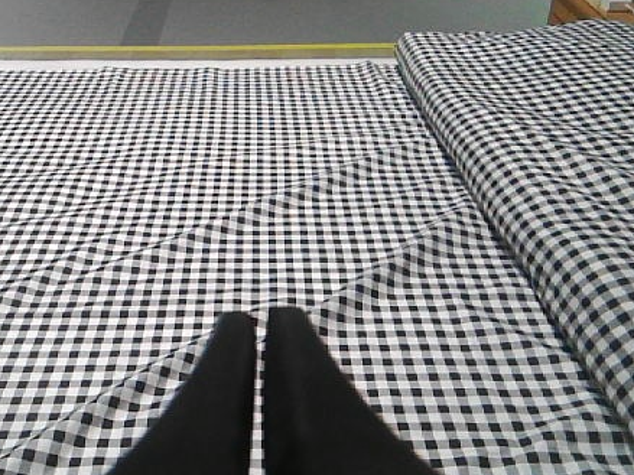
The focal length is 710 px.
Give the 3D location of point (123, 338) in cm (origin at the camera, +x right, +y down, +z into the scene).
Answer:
(-20.6, 10.8, 75.8)

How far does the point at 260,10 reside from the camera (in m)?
3.584

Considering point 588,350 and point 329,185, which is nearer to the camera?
point 588,350

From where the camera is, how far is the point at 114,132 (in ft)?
3.860

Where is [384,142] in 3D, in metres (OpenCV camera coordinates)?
(0.109, -0.153, 1.153)

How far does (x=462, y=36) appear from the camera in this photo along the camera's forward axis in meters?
1.366

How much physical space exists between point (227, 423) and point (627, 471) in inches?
25.41

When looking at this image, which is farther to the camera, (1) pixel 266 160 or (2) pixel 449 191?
(1) pixel 266 160

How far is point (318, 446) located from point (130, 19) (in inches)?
144.85

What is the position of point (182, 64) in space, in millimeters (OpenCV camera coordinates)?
(-279, -360, 1449)

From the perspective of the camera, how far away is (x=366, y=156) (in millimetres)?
1108

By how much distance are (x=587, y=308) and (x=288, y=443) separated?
2.312 ft

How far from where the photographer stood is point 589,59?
4.028 ft

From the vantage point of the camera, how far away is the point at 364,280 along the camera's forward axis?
0.836 meters

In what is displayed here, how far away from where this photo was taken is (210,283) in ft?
2.762

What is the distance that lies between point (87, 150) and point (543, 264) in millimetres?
707

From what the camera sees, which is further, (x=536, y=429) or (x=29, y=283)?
(x=29, y=283)

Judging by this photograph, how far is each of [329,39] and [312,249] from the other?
2502 mm

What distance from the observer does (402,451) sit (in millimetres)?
79

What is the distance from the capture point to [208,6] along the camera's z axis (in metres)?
3.624

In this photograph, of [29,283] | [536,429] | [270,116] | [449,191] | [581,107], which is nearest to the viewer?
[536,429]

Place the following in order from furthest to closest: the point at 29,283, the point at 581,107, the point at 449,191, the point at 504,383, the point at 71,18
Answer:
the point at 71,18 → the point at 581,107 → the point at 449,191 → the point at 29,283 → the point at 504,383

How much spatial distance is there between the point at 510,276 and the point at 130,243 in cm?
46.7
